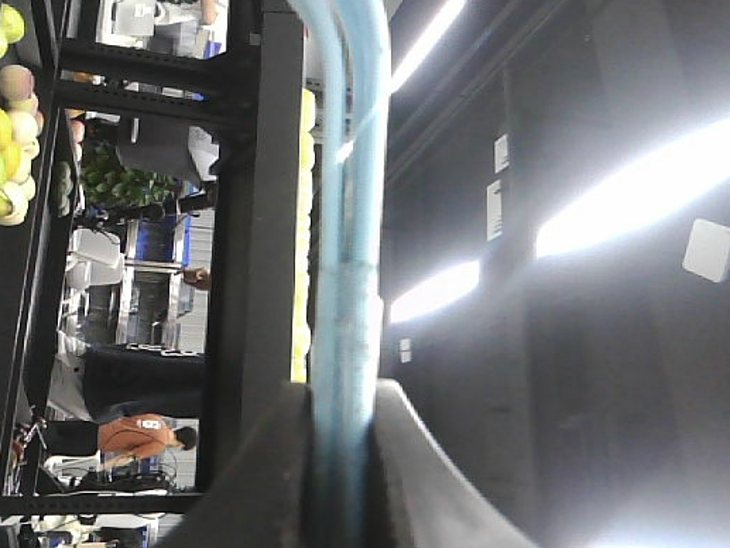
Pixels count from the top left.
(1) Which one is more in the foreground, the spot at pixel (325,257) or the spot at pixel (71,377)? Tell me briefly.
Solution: The spot at pixel (325,257).
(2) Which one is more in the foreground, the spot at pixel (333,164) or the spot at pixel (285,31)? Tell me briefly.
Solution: The spot at pixel (333,164).
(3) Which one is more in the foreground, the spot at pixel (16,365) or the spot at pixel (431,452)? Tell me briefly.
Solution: The spot at pixel (431,452).
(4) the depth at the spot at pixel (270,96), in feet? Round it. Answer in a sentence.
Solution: It's roughly 5 feet from the lens.
